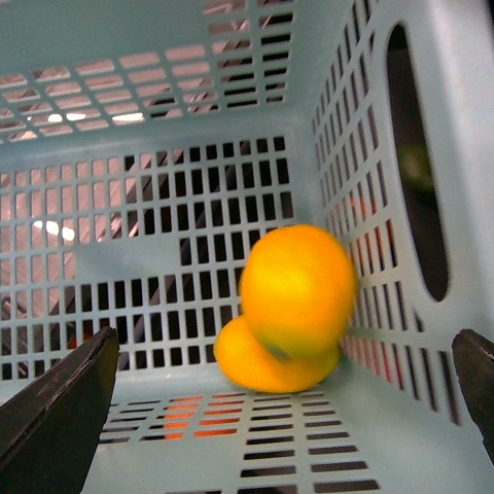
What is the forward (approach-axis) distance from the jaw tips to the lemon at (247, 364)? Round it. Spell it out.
twelve centimetres
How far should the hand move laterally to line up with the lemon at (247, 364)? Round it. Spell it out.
left by one centimetre
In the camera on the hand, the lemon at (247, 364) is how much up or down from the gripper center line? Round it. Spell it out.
down by thirteen centimetres
